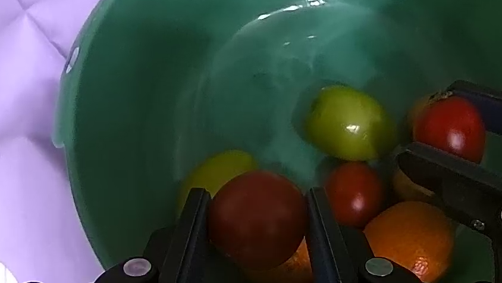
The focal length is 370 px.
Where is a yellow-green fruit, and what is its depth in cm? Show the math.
Location: (215, 173)
Edges: (177, 197), (248, 153)
Size in pixels = √((248 - 177)² + (197 - 153)²) = 84 px
Actual size ≈ 3.7 cm
Depth = focal length × actual size / size in pixels = 370 × 3.7 / 84 = 16.3 cm
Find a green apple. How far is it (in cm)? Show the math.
Location: (348, 121)
Edges: (338, 159), (366, 94)
Size in pixels = √((366 - 338)² + (159 - 94)²) = 71 px
Actual size ≈ 3.2 cm
Depth = focal length × actual size / size in pixels = 370 × 3.2 / 71 = 16.7 cm
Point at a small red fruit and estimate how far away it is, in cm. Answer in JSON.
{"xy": [354, 191], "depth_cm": 15.2}
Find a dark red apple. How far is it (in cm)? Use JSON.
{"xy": [257, 218], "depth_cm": 10.1}
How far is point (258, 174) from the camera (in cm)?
11.2
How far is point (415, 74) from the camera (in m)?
0.189
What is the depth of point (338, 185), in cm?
15.6
